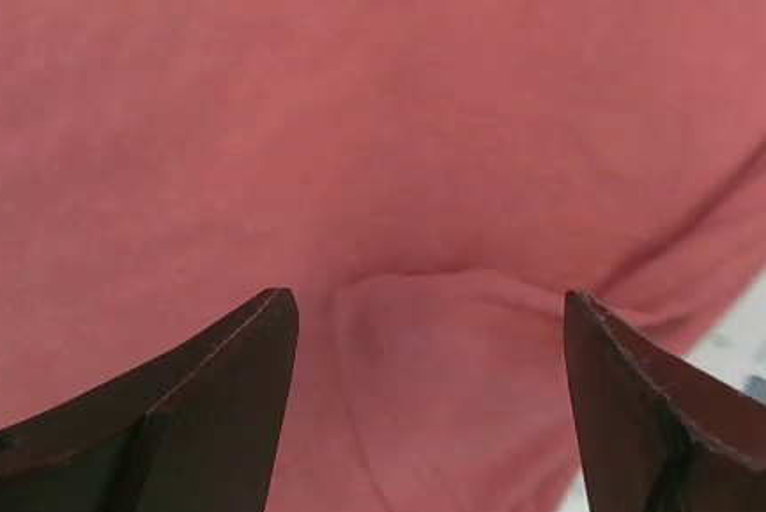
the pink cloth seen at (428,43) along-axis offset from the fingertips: 11.3 cm.
